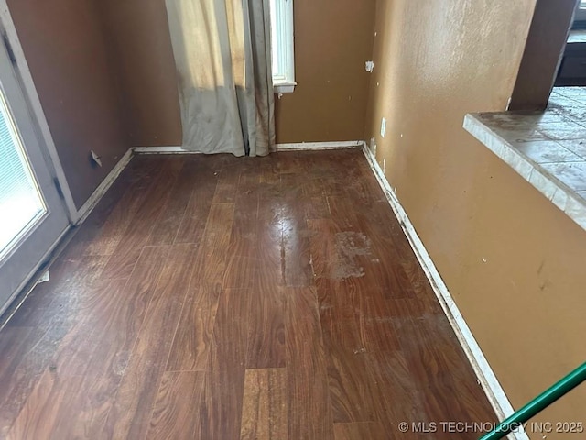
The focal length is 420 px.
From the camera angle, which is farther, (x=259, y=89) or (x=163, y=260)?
(x=259, y=89)

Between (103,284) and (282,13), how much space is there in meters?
2.21

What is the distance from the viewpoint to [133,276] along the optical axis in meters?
2.10

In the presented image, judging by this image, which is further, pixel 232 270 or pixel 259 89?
pixel 259 89

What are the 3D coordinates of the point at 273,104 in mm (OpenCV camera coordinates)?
(-155, -903, 3275)

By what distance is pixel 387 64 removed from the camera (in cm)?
274

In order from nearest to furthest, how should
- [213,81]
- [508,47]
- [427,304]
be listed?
[508,47] → [427,304] → [213,81]

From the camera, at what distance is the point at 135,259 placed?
222 centimetres

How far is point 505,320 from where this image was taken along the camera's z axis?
1.39 m

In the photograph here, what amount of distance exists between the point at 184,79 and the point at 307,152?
3.64 ft

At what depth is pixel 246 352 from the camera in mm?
1672

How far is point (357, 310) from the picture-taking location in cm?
186

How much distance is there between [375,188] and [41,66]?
6.93 ft

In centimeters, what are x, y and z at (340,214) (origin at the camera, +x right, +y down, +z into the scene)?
(29, -3, 257)

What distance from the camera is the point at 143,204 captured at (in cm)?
274

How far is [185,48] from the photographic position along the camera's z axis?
9.91 ft

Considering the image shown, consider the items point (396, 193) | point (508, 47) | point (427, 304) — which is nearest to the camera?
point (508, 47)

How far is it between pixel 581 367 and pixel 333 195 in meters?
2.16

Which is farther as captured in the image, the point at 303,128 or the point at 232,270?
the point at 303,128

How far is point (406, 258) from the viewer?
218cm

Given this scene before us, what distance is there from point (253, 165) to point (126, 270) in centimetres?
141

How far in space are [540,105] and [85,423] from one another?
185 cm

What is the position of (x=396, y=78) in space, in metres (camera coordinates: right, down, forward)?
(0.63, -0.87, 2.56)
